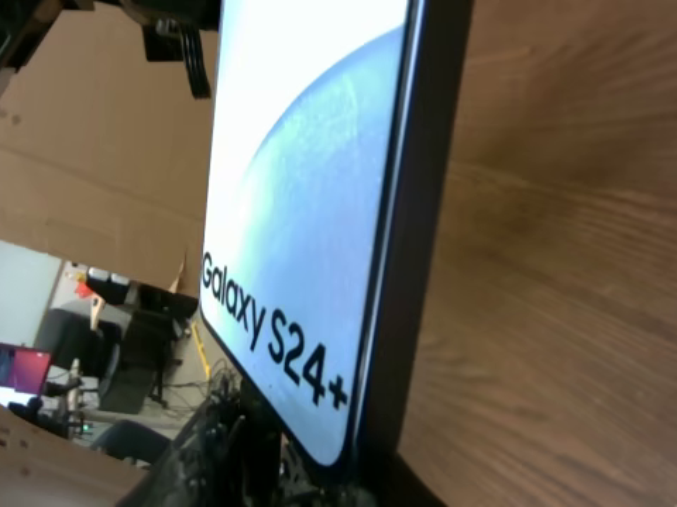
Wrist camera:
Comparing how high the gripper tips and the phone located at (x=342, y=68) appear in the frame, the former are lower.
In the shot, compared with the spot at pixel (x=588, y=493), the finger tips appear higher.
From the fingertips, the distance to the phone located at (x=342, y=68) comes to 7 centimetres.
